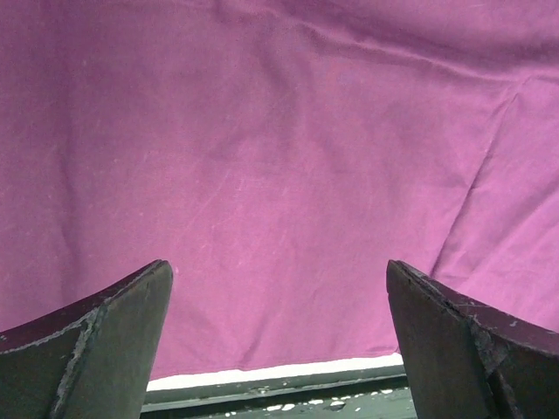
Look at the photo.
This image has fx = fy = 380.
By my estimate, the spot at (462, 95) is 28.3 cm from the camera.
The Euclidean distance from the spot at (449, 391) to the spot at (382, 25) measures 21.8 cm.
Ranking the spot at (382, 25) and the spot at (36, 347) by depth, the farther comes out as the spot at (382, 25).
Looking through the camera, the spot at (80, 156) is about 21.3 cm away.
The distance between the lens and the spot at (259, 82) is 22.8 cm.
In the real scene, the spot at (36, 347) and the spot at (80, 156) are separated by 17.3 cm, point to point.
